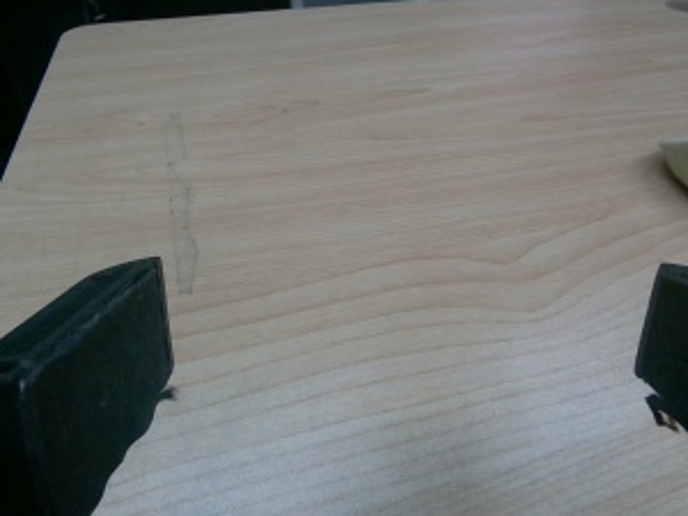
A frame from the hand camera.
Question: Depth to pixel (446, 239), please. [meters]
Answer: 0.205 meters from the camera.

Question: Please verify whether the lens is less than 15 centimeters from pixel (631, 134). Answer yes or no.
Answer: No

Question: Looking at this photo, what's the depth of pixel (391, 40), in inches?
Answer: 15.6 inches.

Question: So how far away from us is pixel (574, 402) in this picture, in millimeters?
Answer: The camera is 146 millimeters from pixel (574, 402).

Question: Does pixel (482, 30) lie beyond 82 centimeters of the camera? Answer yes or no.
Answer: No

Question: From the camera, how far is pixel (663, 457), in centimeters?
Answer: That's 13.2 centimeters.

